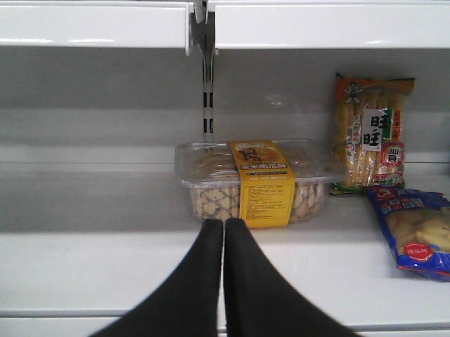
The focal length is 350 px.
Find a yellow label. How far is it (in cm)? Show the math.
Location: (268, 178)
Endpoints: (240, 186), (294, 178)
Size in the image = sqrt((294 - 240)^2 + (186 - 178)^2) = 55 px
True size ≈ 7.2 cm
Depth = focal length * true size / size in the image = 350 * 7.2 / 55 = 45.8 cm
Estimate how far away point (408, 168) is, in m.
0.687
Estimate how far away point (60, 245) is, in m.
0.470
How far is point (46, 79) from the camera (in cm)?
61.4
